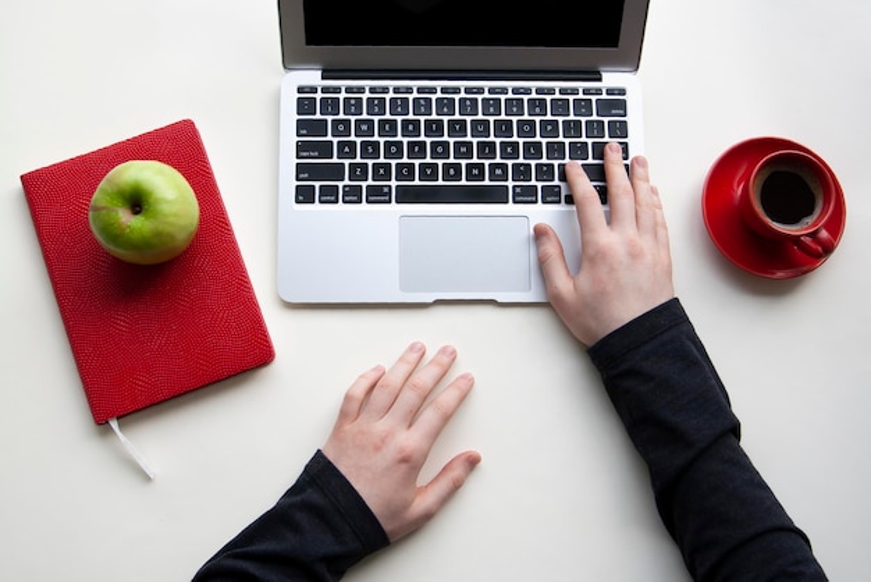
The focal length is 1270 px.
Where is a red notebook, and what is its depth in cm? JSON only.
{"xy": [146, 301], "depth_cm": 102.3}
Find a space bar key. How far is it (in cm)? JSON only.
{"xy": [452, 194], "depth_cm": 103.7}
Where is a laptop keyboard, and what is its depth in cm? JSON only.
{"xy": [451, 144], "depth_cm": 104.3}
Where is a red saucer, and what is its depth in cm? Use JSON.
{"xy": [733, 226], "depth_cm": 104.5}
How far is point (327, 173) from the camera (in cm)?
103.6
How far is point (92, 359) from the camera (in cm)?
101.3
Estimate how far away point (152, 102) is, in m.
1.061
